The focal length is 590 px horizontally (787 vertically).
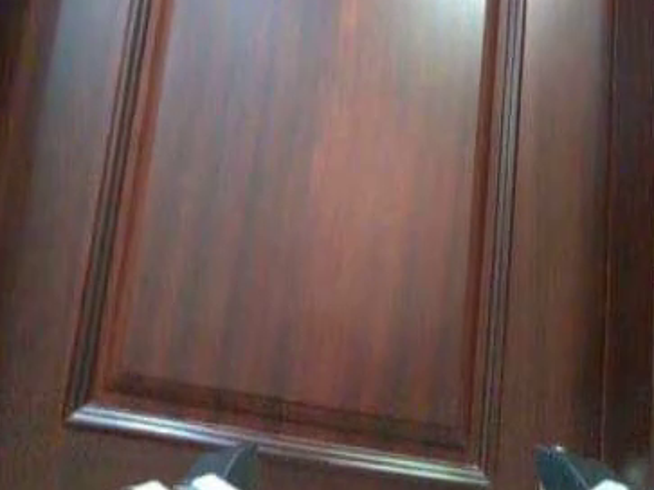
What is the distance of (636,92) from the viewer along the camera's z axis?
60.9cm

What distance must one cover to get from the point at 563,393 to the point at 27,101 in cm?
60.3

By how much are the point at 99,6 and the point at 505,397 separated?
0.534m

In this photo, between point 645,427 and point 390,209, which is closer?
point 645,427

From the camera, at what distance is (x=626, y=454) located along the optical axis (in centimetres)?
54.8

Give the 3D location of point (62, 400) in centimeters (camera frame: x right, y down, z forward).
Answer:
(-25.6, 11.4, 58.3)

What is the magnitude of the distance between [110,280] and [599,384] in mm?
516

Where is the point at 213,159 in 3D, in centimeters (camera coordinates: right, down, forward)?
(-12.0, -6.8, 63.6)

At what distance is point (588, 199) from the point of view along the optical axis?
64.0cm

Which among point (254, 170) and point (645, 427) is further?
point (254, 170)

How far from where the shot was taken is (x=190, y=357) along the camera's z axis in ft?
1.968

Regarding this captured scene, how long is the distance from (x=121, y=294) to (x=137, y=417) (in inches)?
3.75

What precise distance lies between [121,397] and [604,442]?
1.613ft

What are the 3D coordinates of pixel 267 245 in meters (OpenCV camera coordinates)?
(-0.061, 0.001, 0.624)

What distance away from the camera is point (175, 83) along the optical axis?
2.125 ft

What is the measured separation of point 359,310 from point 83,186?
299 mm

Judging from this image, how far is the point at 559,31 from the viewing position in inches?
26.43

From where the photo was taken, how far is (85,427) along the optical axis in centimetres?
57.5

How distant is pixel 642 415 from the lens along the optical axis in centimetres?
53.7

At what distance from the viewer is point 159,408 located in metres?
0.587
